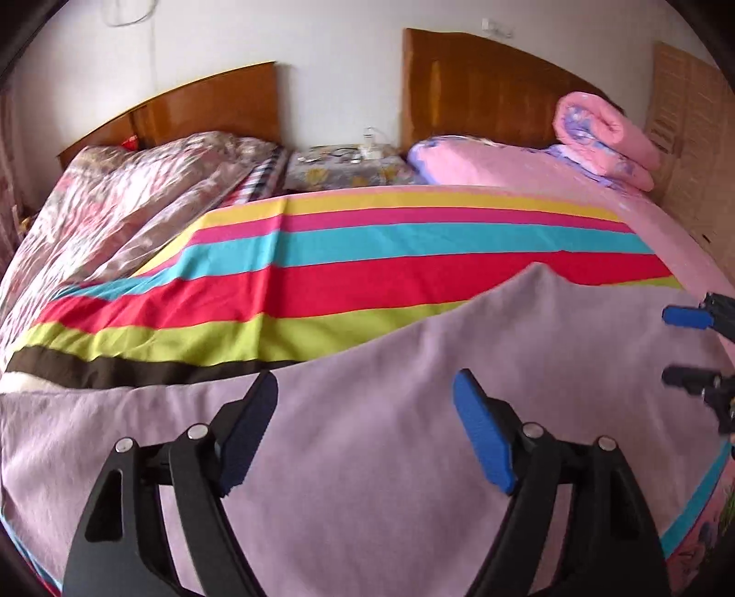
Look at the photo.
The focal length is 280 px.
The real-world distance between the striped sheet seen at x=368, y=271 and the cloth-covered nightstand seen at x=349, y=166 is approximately 93 cm.
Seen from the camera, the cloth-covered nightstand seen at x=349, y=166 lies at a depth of 105 cm.
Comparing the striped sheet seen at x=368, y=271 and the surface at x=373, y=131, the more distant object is the surface at x=373, y=131.
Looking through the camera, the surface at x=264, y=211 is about 36 cm away.
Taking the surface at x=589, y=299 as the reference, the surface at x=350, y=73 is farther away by 81 cm.
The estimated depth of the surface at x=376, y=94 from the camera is 114 cm.
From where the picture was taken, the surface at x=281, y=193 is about 99 cm away.
